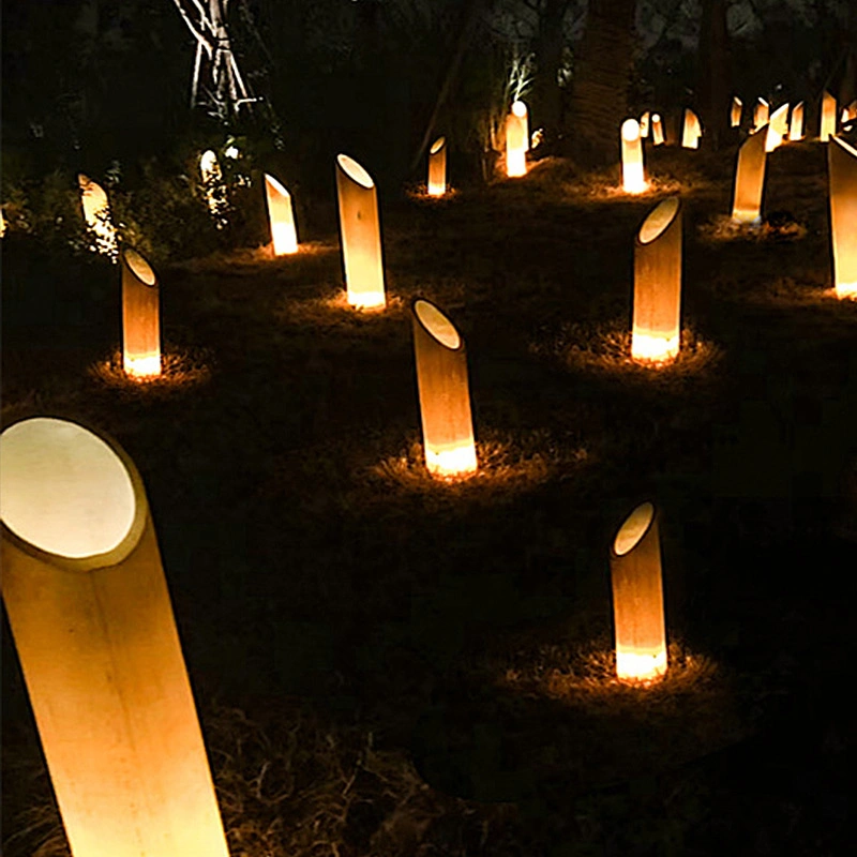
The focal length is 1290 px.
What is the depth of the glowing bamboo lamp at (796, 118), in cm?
1198.4
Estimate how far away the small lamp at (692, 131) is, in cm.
1216.4
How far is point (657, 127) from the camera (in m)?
12.34
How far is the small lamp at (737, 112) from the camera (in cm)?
1289.1
